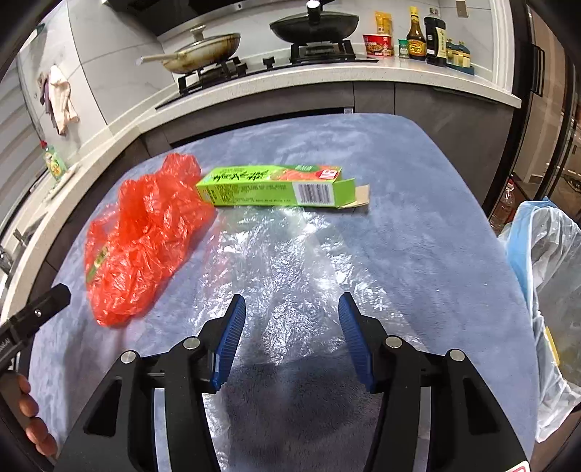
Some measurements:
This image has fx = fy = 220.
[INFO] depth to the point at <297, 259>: 7 in
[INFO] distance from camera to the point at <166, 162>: 10 in
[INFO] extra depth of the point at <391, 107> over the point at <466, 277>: 15 in
